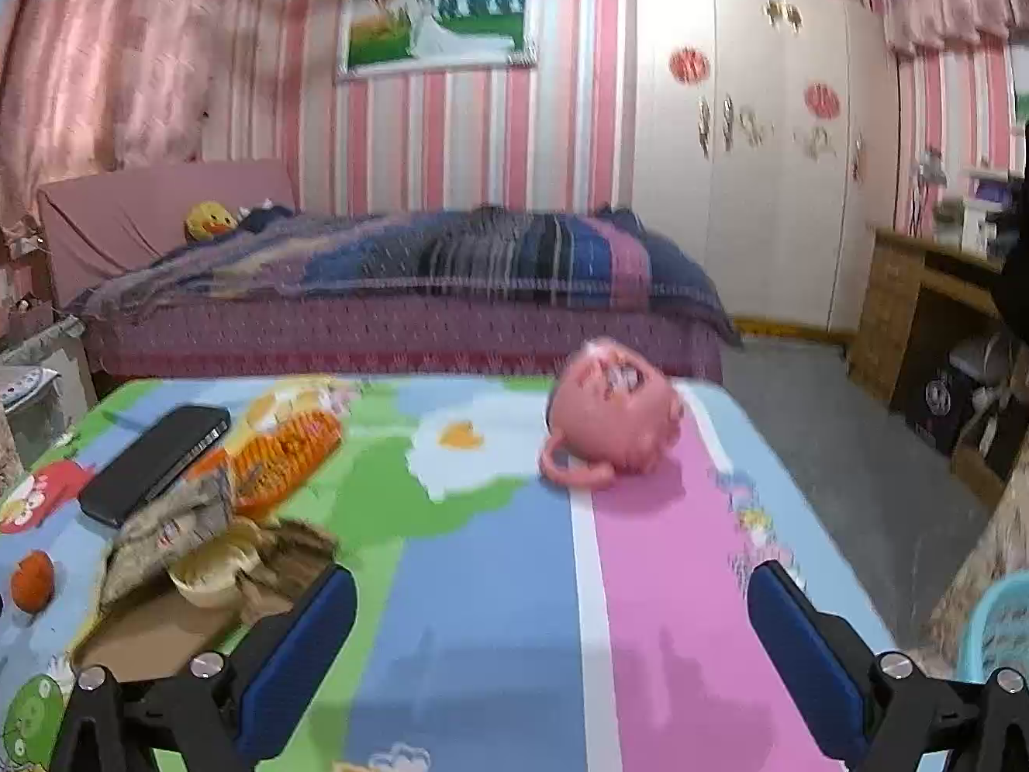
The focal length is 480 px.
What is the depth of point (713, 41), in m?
1.723
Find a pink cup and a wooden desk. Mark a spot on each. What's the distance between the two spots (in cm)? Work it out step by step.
Pink cup: pixel (614, 412), depth ≈ 29.5 cm
Wooden desk: pixel (927, 311), depth ≈ 140.5 cm
Offset in the image plane ≈ 151.6 cm
Depth offset = 140.5 − 29.5 = 111.0 cm
Straight-line distance = √(offset in the image plane² + depth offset²) = √(151.6² + 111.0²) = 187.9 cm
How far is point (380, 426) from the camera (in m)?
0.363
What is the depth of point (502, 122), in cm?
250.3
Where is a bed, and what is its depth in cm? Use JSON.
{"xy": [409, 296], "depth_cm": 103.0}
